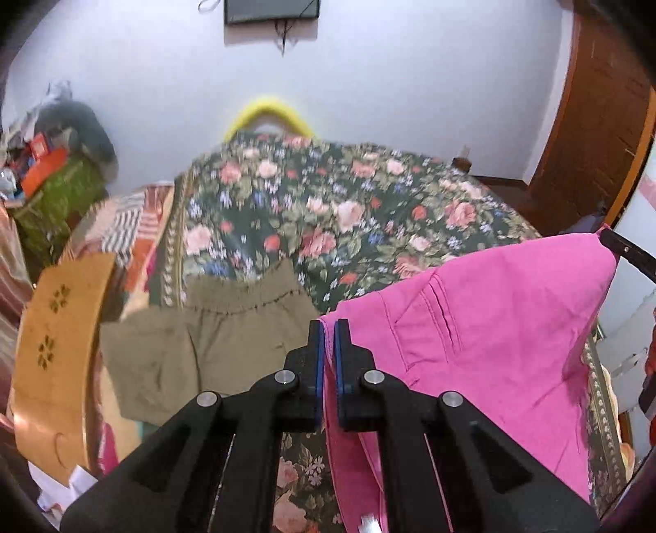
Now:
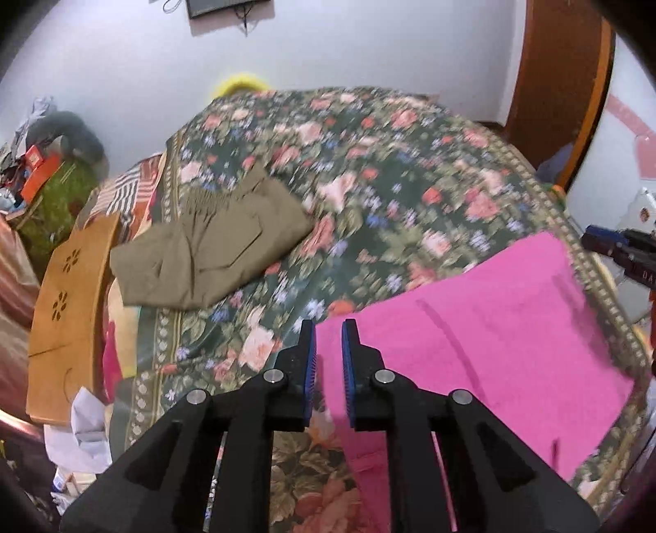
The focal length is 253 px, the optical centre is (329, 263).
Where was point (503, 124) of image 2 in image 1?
[527, 183]
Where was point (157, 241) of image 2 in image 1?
[155, 334]
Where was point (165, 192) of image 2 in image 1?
[166, 261]
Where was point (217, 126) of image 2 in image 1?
[236, 180]
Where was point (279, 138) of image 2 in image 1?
[312, 218]
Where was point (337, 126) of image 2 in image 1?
[383, 212]
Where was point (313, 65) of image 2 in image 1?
[349, 100]
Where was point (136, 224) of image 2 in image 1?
[134, 270]
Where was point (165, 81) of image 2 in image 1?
[189, 91]
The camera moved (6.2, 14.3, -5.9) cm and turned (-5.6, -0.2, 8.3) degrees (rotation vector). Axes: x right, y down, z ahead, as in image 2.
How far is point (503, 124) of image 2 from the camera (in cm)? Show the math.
In image 1: (527, 183)
Lens distortion: too large to triangulate
Depth ≈ 161.7 cm
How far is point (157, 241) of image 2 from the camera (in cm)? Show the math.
In image 1: (155, 334)
Lens distortion: too large to triangulate
Depth ≈ 35.2 cm
